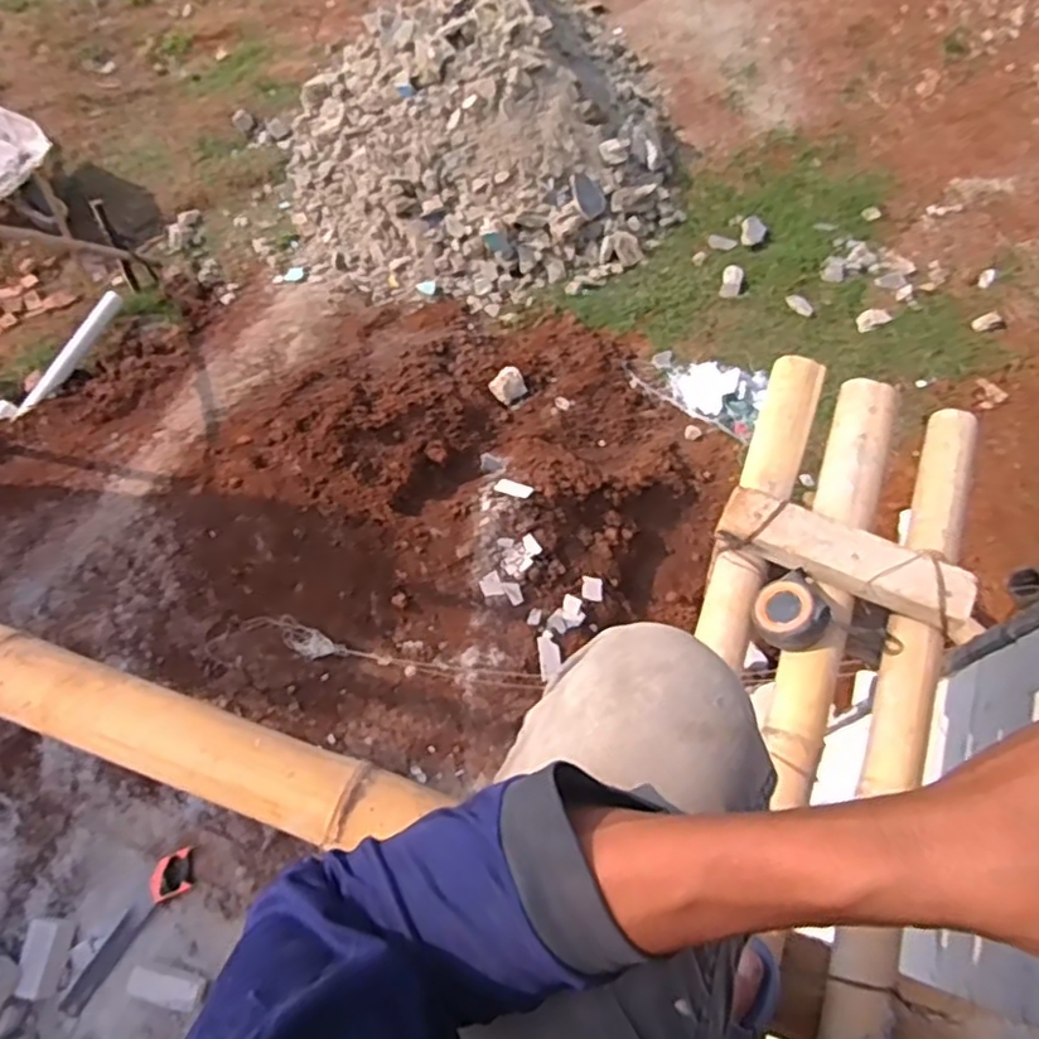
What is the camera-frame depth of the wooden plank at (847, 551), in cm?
79.8
